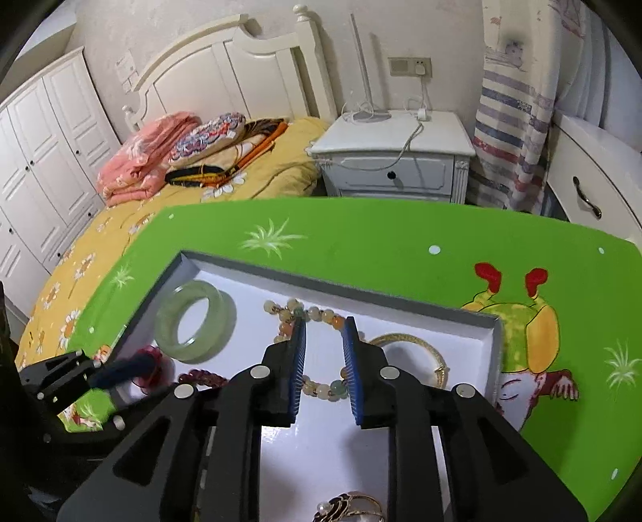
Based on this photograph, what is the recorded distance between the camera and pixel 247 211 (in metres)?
0.306

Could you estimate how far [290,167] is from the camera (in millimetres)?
756

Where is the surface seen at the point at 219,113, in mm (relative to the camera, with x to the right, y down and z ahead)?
(-571, -838, 1087)

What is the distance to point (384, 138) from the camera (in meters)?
0.704

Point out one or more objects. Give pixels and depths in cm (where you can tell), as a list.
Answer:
- multicoloured bead bracelet [321,317]
- green cartoon-printed tabletop [380,241]: 22.0 cm
- gold bangle [421,353]

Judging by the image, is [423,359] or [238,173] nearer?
[423,359]

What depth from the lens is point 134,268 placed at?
0.981 feet

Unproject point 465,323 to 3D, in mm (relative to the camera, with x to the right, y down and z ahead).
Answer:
(88, 36, 132)

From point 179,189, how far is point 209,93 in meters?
0.607

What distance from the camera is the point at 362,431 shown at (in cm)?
12.3

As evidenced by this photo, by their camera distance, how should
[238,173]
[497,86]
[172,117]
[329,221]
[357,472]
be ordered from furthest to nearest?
[172,117], [238,173], [497,86], [329,221], [357,472]

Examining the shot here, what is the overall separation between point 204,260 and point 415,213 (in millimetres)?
217

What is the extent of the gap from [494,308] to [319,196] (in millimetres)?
793

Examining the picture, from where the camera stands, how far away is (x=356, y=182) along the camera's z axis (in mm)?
804

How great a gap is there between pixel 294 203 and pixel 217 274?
0.123 meters

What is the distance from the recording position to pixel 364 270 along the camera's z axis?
0.669 feet

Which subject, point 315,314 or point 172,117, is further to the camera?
point 172,117

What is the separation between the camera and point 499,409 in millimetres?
107
